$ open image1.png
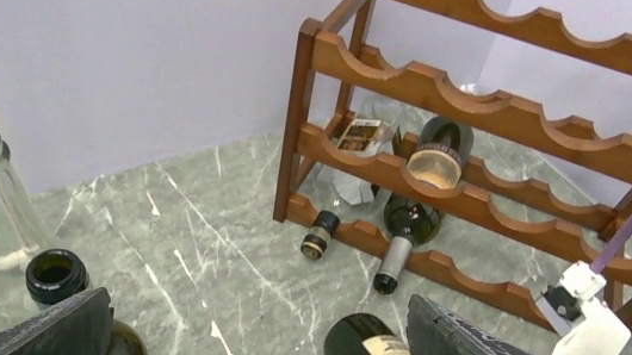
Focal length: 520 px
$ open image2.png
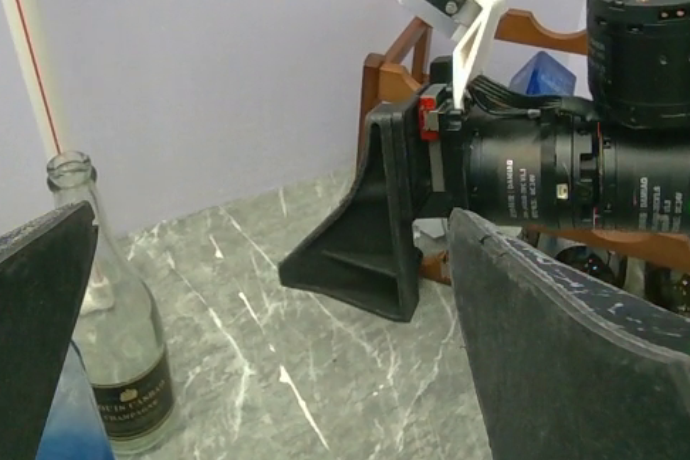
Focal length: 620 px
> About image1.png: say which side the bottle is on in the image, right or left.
left
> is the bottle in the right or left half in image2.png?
left
